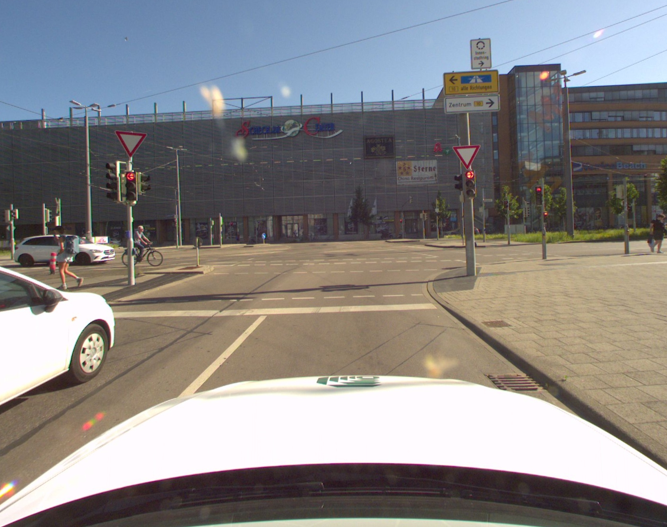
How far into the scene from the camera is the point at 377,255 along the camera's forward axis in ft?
67.3

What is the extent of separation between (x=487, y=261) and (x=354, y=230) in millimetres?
50322

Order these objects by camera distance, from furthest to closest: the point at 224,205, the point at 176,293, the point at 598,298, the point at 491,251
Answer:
the point at 224,205 → the point at 491,251 → the point at 176,293 → the point at 598,298

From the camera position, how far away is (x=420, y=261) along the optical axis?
17287 mm

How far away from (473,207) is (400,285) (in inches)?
2309

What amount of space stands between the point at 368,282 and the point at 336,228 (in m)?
56.0

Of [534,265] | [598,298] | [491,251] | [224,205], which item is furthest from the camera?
[224,205]

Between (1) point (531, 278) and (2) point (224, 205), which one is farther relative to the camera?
(2) point (224, 205)

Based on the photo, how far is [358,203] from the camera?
5665cm

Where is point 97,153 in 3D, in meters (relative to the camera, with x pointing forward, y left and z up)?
(68.99, 42.61, 19.62)

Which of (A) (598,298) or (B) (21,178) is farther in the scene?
(B) (21,178)

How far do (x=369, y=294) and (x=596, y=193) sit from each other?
254 feet

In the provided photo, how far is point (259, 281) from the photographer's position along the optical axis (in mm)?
11713

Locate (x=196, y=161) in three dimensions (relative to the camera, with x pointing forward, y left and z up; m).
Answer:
(72.35, 26.12, 19.21)

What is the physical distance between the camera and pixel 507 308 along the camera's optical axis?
267 inches

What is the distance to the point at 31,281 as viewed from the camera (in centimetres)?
354

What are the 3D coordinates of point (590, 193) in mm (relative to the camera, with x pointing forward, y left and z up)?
(68324, -47226, 12612)

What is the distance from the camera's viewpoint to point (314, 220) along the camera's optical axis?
6708 cm

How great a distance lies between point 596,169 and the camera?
67.7 metres

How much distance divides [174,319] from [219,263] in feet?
39.3

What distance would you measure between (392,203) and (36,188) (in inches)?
2568

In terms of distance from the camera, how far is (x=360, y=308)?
7558 millimetres

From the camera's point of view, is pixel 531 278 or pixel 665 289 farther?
pixel 531 278
